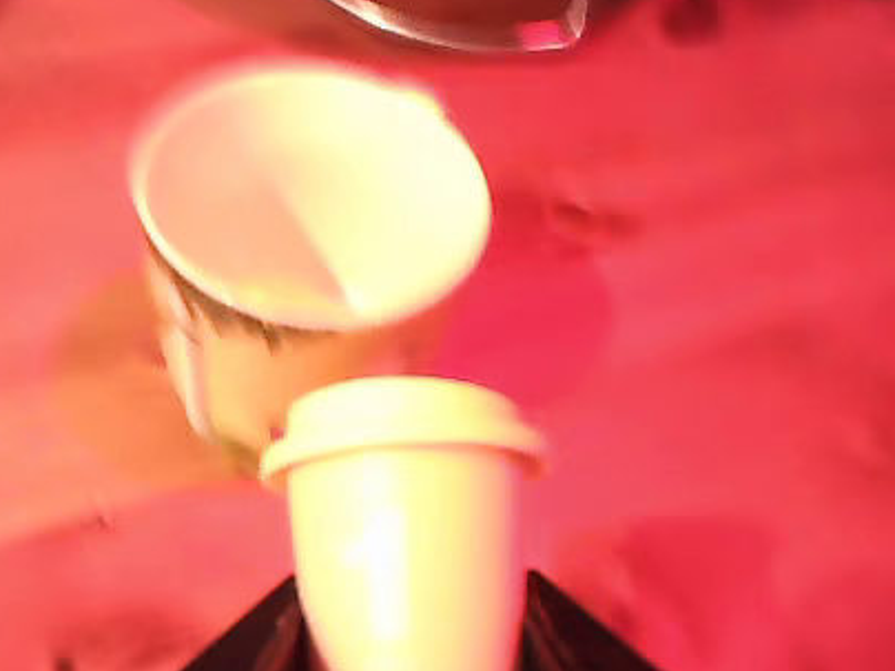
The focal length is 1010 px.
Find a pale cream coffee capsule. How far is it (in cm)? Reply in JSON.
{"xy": [404, 552], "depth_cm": 11.2}
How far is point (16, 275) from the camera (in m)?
0.30
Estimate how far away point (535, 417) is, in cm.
29.9
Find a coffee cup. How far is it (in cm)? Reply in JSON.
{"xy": [309, 220], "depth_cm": 28.3}
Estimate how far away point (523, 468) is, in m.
0.12
